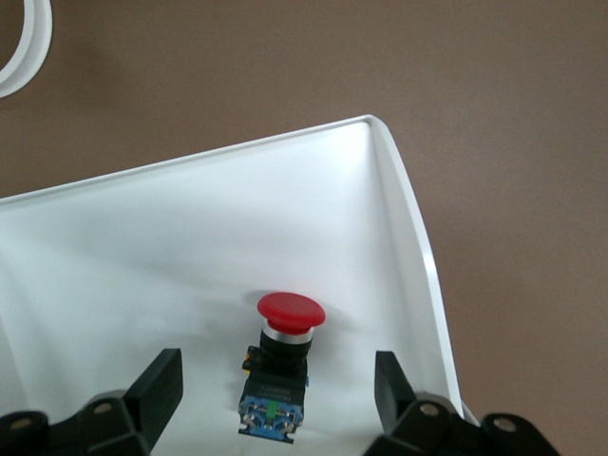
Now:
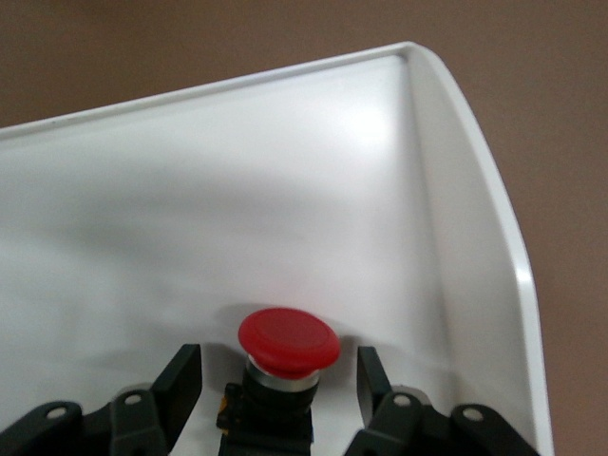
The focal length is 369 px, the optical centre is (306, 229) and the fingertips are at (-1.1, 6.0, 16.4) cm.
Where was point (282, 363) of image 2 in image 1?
[286, 323]
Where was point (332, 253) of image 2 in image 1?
[322, 259]
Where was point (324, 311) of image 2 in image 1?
[316, 295]
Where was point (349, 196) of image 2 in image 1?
[333, 220]
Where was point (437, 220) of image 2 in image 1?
[394, 235]
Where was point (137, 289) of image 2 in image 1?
[188, 282]
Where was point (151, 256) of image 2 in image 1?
[194, 262]
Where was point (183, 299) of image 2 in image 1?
[218, 288]
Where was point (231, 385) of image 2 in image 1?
[252, 347]
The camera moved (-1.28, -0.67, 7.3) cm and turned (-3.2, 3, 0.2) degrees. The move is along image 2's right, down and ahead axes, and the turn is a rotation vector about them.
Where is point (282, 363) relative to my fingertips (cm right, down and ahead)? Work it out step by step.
Match in image 1: (286, 323)
Lens distortion: small
Corrected for the turn = (286, 323) rotated by (3.2, -3, -0.2) degrees = (267, 302)
Disparity in y = 302 − 363 = -61 px
Pixels from centre = 302 − 229 = 73 px
Depth = (focal length × move down − pixels from centre × move ahead) / disparity = (369 × (-0.67) − 73 × 7.3) / (-61) = (-247.23 − 532.9) / (-61) = -780.13 / (-61) = 12.8 cm
Right of the camera = (x − centre x) × depth / focal length = (282 − 306) × 12.8 / 369 = -0.8 cm
Down from the camera = (y − centre y) × depth / focal length = (363 − 229) × 12.8 / 369 = 4.6 cm
From the fingertips = (right, down, depth) − fingertips = (-0.8, 4.6, 12.8) − (-1.1, 6.0, 16.4) = (0.3, -1.4, -3.6) cm
Is that point where the fingertips would close? maybe
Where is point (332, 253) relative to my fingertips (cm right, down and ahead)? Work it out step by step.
Match in image 1: (322, 259)
Lens distortion: small
Corrected for the turn = (322, 259) rotated by (3.2, -3, -0.2) degrees = (303, 238)
Disparity in x = 303 − 332 = -29 px
Pixels from centre = 303 − 306 = -3 px
Depth = (focal length × move right − pixels from centre × move ahead) / disparity = (369 × (-1.28) − (-3) × 7.3) / (-29) = (-472.32 − (-21.9)) / (-29) = -450.42 / (-29) = 15.5 cm
Right of the camera = (x − centre x) × depth / focal length = (332 − 306) × 15.5 / 369 = 1.1 cm
Down from the camera = (y − centre y) × depth / focal length = (253 − 229) × 15.5 / 369 = 1.0 cm
From the fingertips = (right, down, depth) − fingertips = (1.1, 1.0, 15.5) − (-1.1, 6.0, 16.4) = (2.2, -5.0, -0.9) cm
Is that point where the fingertips would close? no
